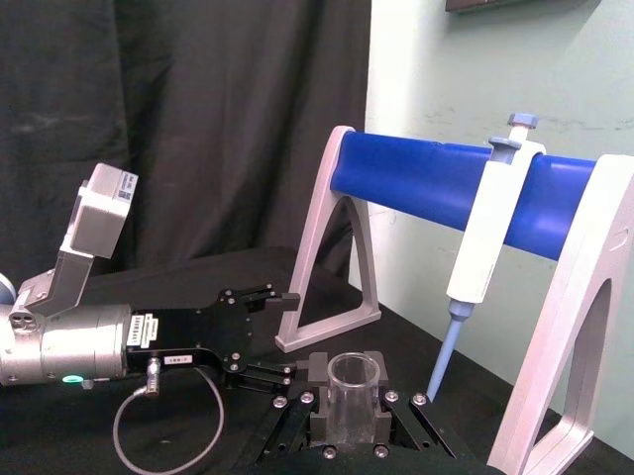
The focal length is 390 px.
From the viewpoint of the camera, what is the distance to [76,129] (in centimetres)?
63.1

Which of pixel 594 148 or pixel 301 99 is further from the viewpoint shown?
pixel 301 99

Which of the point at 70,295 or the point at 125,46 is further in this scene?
the point at 125,46

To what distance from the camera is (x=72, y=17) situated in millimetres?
579

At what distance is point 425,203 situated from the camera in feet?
1.172

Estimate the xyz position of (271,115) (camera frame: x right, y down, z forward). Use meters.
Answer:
(-0.088, -0.244, 0.772)

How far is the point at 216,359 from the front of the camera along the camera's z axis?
31.3 centimetres

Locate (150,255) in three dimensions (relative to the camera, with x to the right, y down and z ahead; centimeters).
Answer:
(-33.3, 3.5, 77.8)

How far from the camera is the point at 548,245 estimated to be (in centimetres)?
26.9

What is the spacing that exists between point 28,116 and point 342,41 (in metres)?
0.575

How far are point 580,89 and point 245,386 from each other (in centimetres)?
66.0

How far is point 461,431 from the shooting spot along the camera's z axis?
40.4 cm

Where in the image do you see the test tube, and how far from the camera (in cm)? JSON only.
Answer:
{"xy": [354, 376], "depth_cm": 14.5}

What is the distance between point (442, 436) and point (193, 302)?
21.80 inches

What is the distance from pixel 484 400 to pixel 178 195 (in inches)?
24.23

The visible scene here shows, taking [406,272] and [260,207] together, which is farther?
[406,272]

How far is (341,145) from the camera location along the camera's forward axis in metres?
0.452

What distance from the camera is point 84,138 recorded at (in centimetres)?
64.2
